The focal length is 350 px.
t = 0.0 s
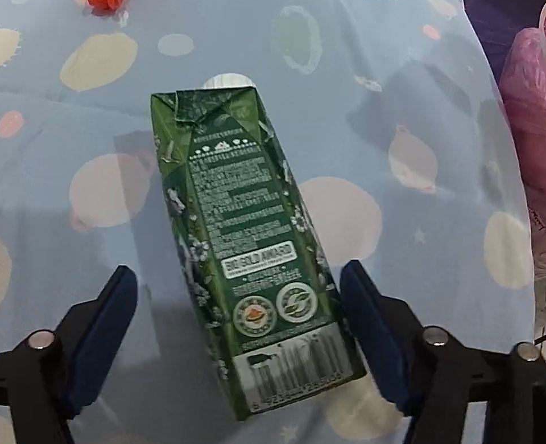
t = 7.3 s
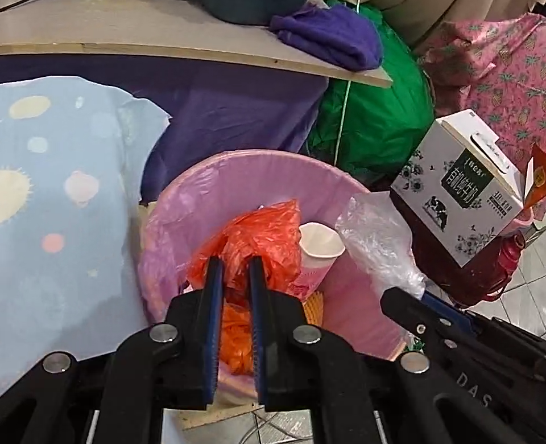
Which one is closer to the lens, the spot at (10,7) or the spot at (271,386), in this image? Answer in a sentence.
Of the spot at (271,386) and the spot at (10,7), the one nearer the lens is the spot at (271,386).
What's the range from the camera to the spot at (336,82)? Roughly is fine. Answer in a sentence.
Measured from the camera, the spot at (336,82) is 672mm away.
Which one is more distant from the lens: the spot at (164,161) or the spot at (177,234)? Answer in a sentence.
In this photo, of the spot at (164,161) and the spot at (177,234), the more distant one is the spot at (164,161).
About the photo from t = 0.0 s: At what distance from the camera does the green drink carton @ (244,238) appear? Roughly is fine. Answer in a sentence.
The distance between the lens and the green drink carton @ (244,238) is 109mm.
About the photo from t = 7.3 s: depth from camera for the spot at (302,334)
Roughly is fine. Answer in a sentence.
Relative to the camera, the spot at (302,334) sits at a depth of 79mm.
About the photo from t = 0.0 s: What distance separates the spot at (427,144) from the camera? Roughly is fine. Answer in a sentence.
Measured from the camera, the spot at (427,144) is 196mm away.
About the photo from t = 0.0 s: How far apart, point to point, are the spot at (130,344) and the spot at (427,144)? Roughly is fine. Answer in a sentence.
The 3D distance between the spot at (130,344) and the spot at (427,144) comes to 193mm.
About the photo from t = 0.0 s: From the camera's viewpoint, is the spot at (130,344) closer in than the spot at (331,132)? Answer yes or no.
yes
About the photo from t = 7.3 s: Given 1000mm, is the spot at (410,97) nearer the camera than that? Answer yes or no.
yes
